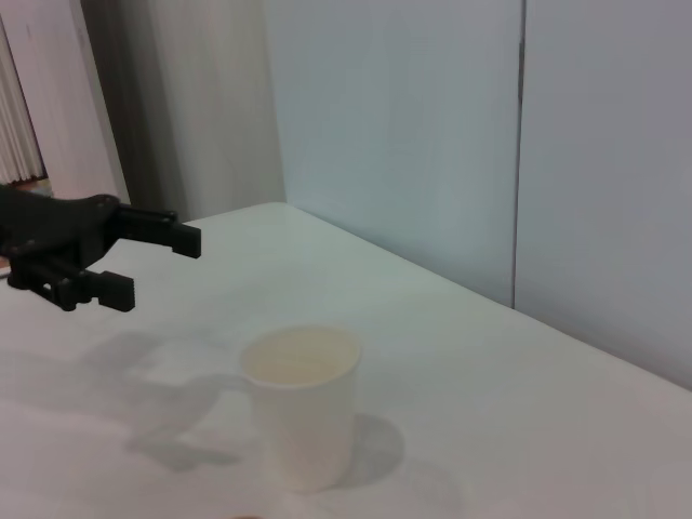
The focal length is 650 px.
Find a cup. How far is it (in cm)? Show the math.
Position in the image: (300, 406)
Edges: (300, 327), (300, 490)
Span in the image = 490 - 327 = 163 px
Actual span: about 9.9 cm
Distance from the camera = focal length * actual span / span in the image = 650 * 9.9 / 163 = 39.5 cm
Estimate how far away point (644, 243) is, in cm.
46.6
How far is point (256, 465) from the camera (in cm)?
41.9
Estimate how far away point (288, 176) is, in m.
0.878
